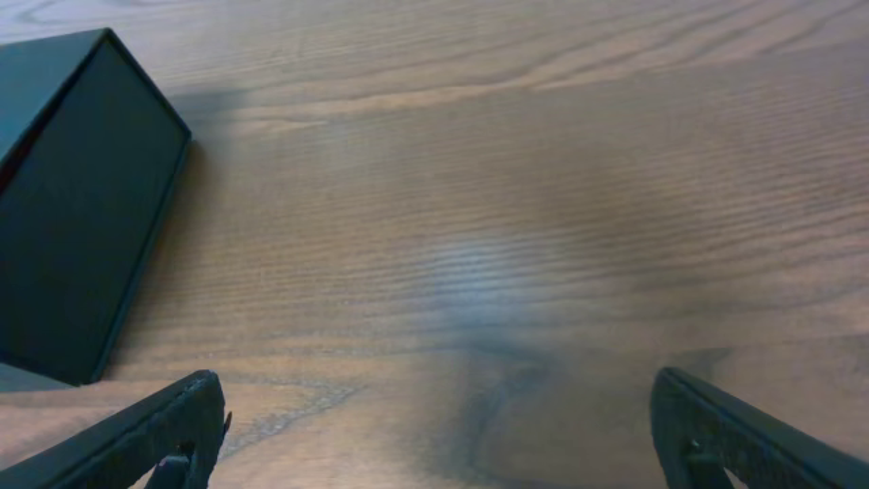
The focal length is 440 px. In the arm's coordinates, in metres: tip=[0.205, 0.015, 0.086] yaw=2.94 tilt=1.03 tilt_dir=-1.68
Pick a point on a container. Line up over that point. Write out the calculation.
Container: at (68, 204)
Spot straight below the gripper: (469, 467)
Gap right in the image ≈ -0.184 m
Gap up in the image ≈ 0.108 m
Image right, in the arm's axes = (cos(yaw), sin(yaw)) = (cos(2.94), sin(2.94)) = (-0.980, 0.200)
Image up, in the arm's axes = (-sin(yaw), cos(yaw)) = (-0.200, -0.980)
Move = gap right * image right + gap up * image up = -0.184 * (-0.980, 0.200) + 0.108 * (-0.200, -0.980) = (0.159, -0.143) m
Goal = tip + move = (0.205, 0.015) + (0.159, -0.143) = (0.364, -0.128) m
Length of the move = sqrt(0.159^2 + (-0.143)^2) = 0.214 m
Lined up before moving (within 0.02 m)? 0.214 >= 0.02, so no
